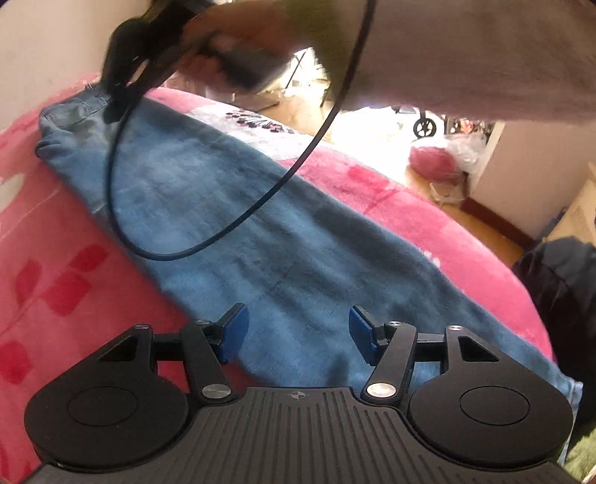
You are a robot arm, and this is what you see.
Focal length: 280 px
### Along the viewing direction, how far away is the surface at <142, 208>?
20.8 centimeters

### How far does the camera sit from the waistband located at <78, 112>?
32.8 centimeters

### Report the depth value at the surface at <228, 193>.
22.7 centimeters

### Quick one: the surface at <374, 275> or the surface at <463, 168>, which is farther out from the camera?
The surface at <463, 168>

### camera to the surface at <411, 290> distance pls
18.5 centimeters

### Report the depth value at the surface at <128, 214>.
20.5 centimeters

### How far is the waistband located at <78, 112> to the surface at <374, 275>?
52.4 centimeters

